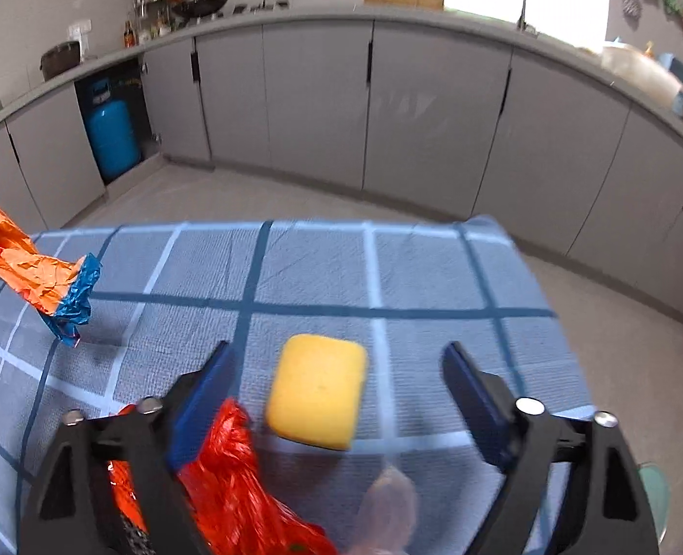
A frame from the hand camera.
Q1. Depth difference? the surface at column 456, row 32 vs. the surface at column 355, row 494.
A1. 45.1 cm

Q2. Depth difference? the surface at column 529, row 212 vs. the surface at column 319, row 363.
A2. 71.6 cm

Q3. Depth difference? the surface at column 438, row 28 vs. the surface at column 118, row 230.
A3. 30.9 cm

Q4. Quick one: depth of the surface at column 287, row 322?
A4. 22.8 cm

Q5. How far apart, point to point, are the surface at column 438, row 28 and the surface at column 456, row 32?
A5. 5.3 cm

Q6. The surface at column 319, row 363 is how far from the surface at column 355, row 494?
A6. 8.7 cm

